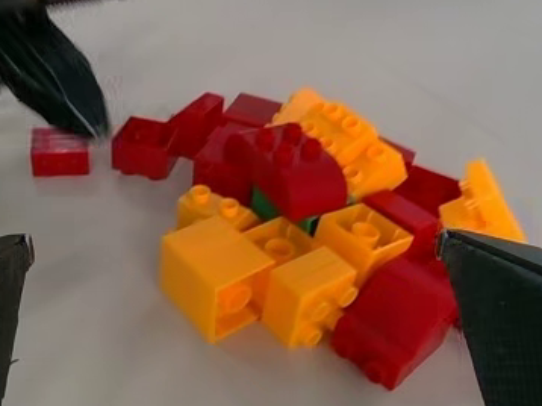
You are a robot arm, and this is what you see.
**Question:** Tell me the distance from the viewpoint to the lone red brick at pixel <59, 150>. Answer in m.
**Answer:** 0.302m

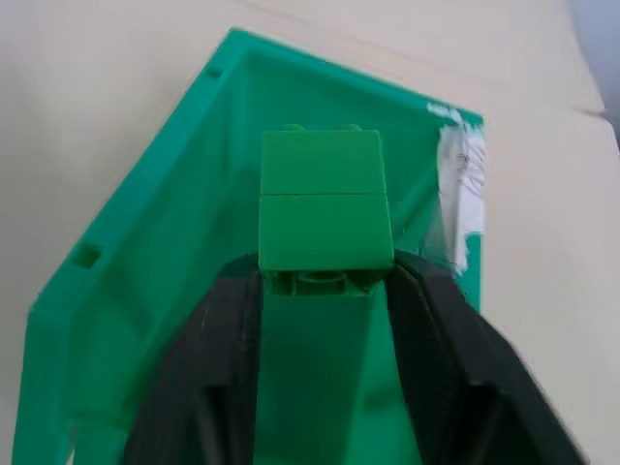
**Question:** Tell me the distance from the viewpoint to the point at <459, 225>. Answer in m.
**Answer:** 0.123m

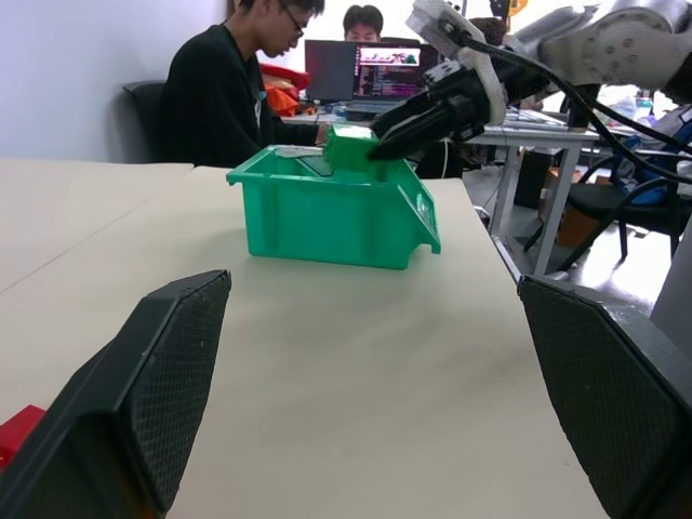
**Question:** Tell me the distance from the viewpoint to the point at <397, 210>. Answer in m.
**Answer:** 0.348m

